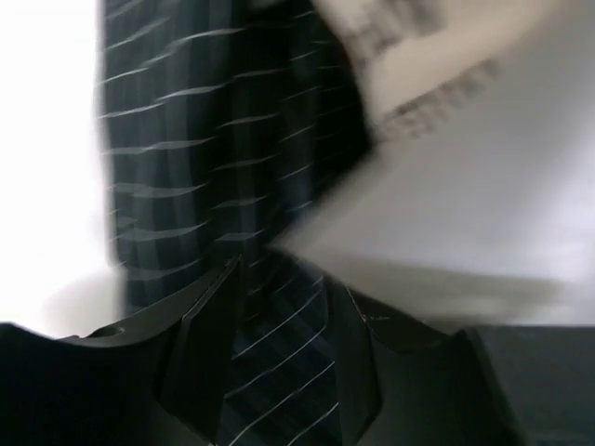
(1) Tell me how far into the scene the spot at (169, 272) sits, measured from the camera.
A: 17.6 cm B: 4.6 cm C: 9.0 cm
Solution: A
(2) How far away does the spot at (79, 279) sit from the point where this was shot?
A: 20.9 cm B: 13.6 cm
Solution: A
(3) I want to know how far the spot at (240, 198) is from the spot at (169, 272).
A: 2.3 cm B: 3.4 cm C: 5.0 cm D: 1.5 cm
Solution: C
